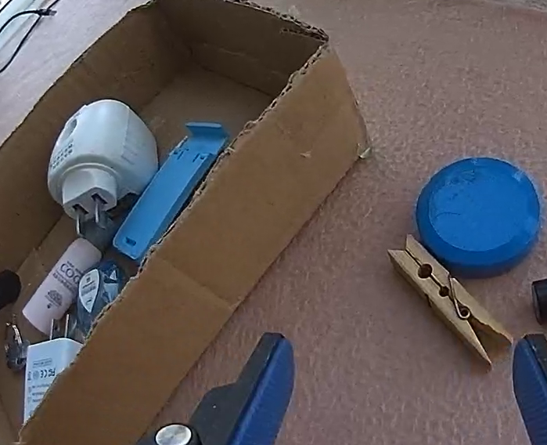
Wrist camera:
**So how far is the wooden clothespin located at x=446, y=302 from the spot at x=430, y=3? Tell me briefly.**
approx 0.193 meters

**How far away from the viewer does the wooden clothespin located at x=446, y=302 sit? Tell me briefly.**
Depth: 0.162 meters.

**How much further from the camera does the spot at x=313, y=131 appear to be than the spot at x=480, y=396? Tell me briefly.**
Something like 0.035 meters.

